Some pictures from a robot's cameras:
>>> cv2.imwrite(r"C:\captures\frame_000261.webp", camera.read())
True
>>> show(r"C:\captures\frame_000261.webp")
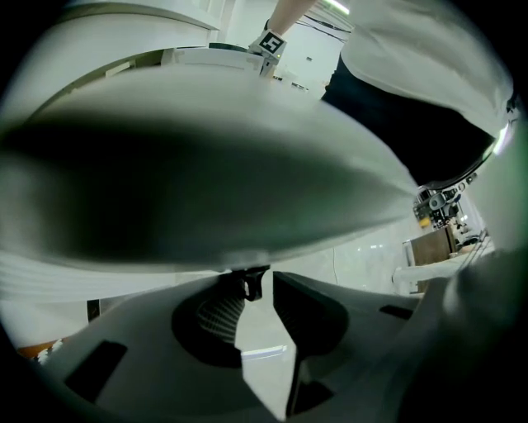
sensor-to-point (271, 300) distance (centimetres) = 57.5
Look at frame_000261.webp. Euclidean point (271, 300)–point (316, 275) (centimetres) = 33.7
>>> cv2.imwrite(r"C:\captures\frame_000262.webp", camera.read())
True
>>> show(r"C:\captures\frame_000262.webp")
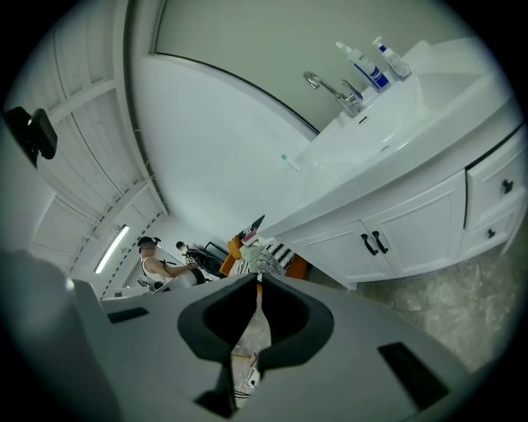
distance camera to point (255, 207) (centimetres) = 129.2
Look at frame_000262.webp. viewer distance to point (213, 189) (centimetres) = 138.1
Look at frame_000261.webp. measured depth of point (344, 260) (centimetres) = 83.8
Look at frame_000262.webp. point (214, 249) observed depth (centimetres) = 357.8
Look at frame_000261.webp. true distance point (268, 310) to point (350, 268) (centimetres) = 72.4
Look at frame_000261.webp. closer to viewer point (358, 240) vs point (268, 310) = point (268, 310)
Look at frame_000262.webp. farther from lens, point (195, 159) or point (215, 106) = point (195, 159)
